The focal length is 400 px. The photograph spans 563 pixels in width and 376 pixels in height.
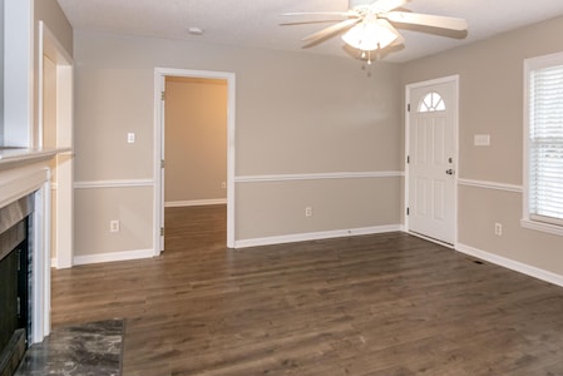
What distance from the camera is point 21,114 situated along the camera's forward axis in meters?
2.53

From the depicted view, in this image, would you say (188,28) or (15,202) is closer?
(15,202)

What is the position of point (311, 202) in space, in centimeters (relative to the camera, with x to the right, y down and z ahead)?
(42, 18, 533)

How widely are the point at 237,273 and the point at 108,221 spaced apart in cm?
160

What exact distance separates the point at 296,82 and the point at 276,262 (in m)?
2.31

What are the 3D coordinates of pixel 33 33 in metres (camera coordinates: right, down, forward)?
(-1.57, -0.99, 2.64)

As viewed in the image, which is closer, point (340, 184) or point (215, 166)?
point (340, 184)

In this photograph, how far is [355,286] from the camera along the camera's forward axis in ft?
12.0

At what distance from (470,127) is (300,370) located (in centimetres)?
337

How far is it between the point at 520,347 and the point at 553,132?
2.12 meters

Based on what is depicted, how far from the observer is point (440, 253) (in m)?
4.56

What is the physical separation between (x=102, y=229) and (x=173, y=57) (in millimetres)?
2071

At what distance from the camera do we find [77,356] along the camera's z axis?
267 centimetres

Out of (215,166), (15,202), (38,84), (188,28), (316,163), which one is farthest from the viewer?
(215,166)

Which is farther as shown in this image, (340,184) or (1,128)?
(340,184)

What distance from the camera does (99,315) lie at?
128 inches

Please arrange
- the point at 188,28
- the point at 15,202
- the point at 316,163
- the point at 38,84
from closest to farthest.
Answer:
the point at 15,202 → the point at 38,84 → the point at 188,28 → the point at 316,163

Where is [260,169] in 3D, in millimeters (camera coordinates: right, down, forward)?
(-253, -241, 5069)

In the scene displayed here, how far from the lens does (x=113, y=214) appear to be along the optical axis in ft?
15.1

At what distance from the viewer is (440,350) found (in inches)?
98.8

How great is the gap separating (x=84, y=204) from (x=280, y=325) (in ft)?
8.87

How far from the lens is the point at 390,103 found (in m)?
5.59

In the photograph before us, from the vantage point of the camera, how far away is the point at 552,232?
11.6ft
